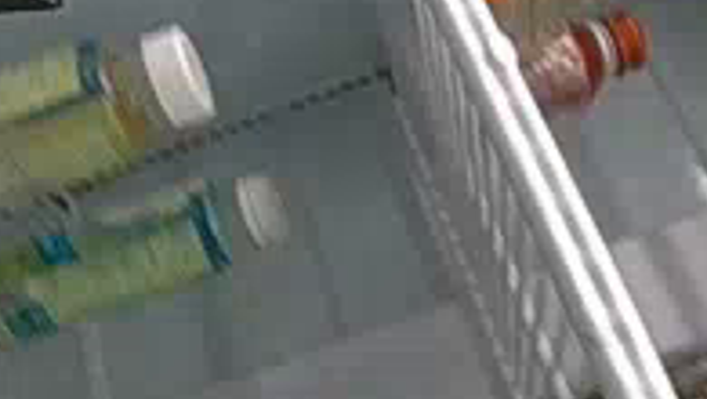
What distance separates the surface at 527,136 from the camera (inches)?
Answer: 8.8
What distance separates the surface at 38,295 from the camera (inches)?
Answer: 17.0
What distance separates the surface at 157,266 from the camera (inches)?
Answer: 17.0
